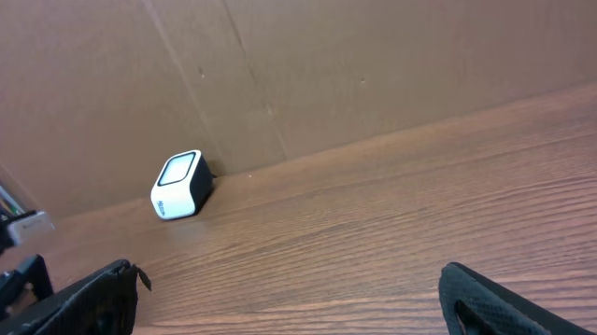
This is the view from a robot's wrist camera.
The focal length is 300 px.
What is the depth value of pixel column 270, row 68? Close to 0.579 m.
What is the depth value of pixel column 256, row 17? Close to 0.538 m.
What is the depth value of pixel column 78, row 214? Close to 0.811 m.
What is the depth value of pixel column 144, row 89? Close to 0.632 m.
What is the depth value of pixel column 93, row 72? Close to 0.630 m.
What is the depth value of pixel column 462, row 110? Close to 0.569 m.
